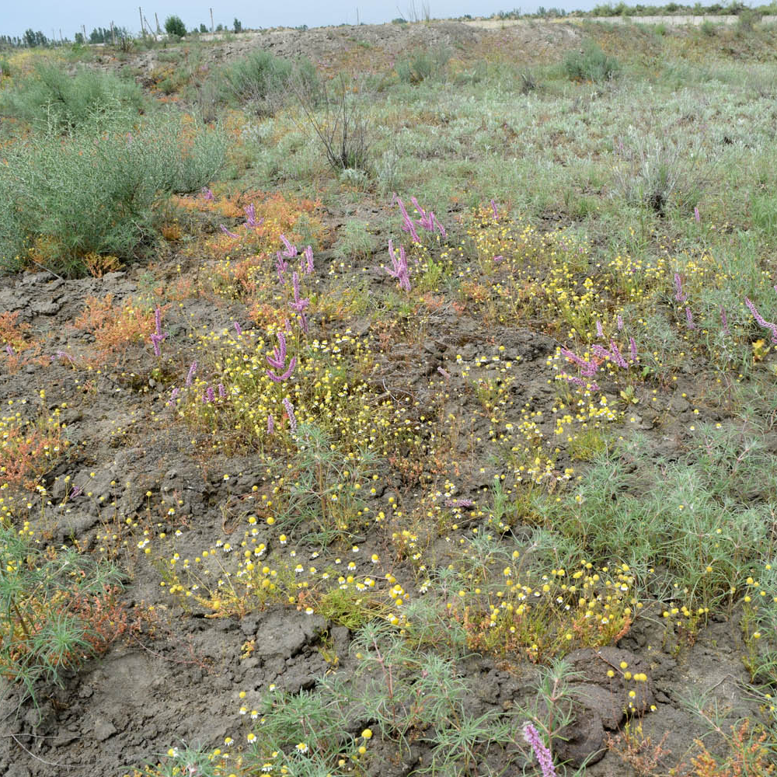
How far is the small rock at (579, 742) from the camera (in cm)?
257.8
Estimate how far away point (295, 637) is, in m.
3.131
